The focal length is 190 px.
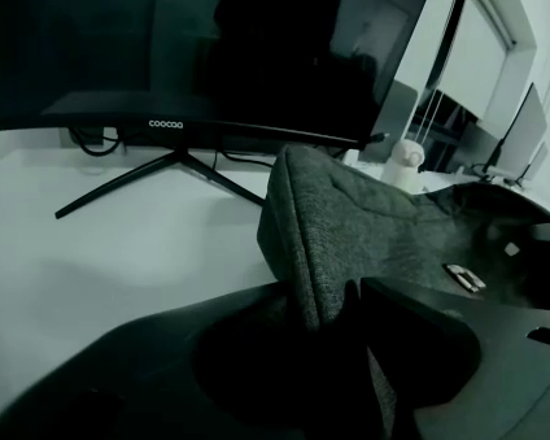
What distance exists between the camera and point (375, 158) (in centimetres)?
48.1

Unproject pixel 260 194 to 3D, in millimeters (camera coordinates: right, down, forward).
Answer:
(-26, -43, 336)

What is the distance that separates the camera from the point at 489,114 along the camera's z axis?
672mm

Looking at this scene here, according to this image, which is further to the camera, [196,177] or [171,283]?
[196,177]

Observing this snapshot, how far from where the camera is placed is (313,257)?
96 mm

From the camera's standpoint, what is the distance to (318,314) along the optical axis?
0.084 meters

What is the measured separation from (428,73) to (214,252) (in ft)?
3.014

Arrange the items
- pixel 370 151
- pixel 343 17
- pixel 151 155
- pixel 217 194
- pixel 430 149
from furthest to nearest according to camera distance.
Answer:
pixel 430 149 → pixel 370 151 → pixel 151 155 → pixel 217 194 → pixel 343 17

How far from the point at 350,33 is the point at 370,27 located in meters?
0.031

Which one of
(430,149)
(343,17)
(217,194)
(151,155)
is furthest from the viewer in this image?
(430,149)

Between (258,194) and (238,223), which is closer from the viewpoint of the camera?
(238,223)

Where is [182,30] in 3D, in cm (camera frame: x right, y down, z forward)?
(-11.2, -18.6, 14.8)

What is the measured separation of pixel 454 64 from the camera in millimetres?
477

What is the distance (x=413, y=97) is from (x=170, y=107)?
538 millimetres

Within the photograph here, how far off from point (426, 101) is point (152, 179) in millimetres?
1051

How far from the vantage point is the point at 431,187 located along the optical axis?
466mm

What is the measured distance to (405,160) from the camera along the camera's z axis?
293 millimetres

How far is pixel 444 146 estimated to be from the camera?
86.8 cm

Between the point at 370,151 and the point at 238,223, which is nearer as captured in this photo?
the point at 238,223

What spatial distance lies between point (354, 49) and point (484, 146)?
917mm

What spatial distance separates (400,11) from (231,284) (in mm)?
408

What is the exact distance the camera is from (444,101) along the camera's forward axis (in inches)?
24.86

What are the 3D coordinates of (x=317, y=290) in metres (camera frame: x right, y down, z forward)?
(0.018, 0.033, 0.089)
